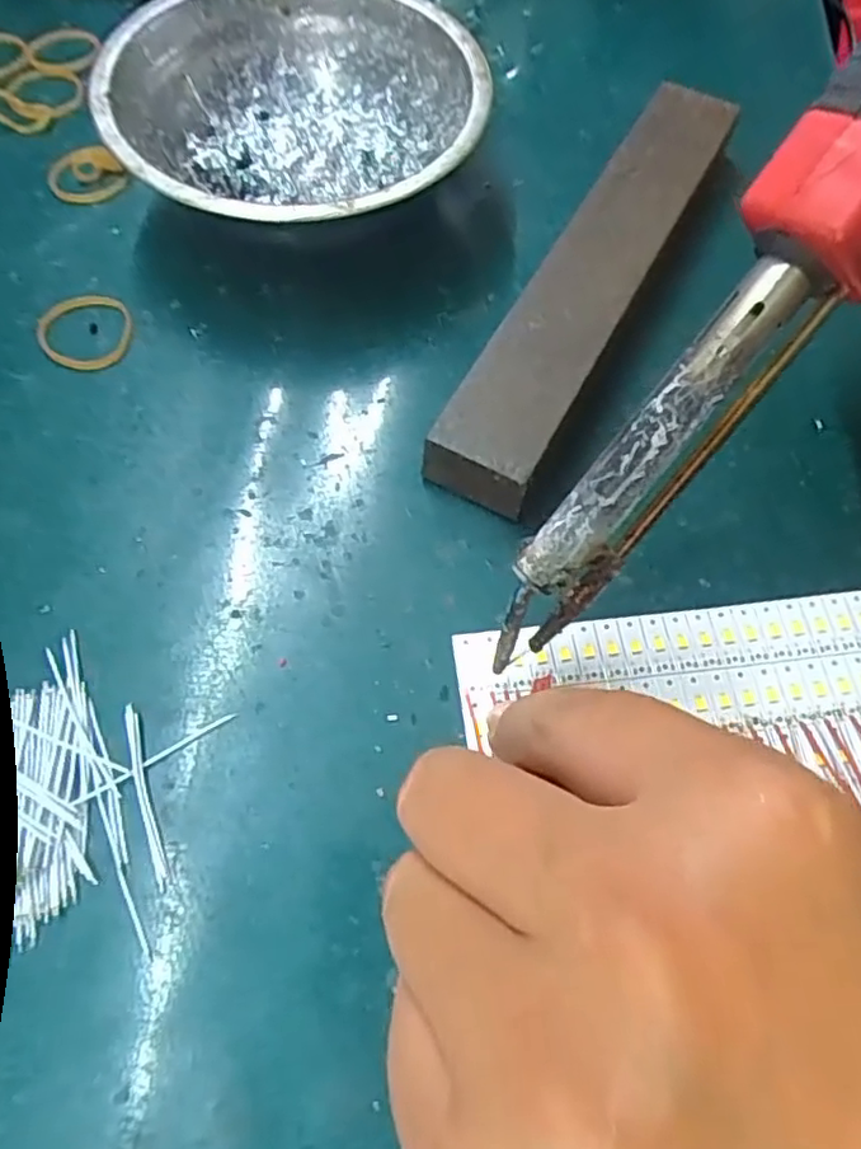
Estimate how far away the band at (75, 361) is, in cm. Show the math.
Edges: (36, 332), (133, 332)
Physical span ≈ 3.2 cm
Span in pixels = 133 - 36 = 97 px
Focal length ≈ 750 px
Depth = focal length × physical span / span in pixels = 750 × 3.2 / 97 = 24.7 cm
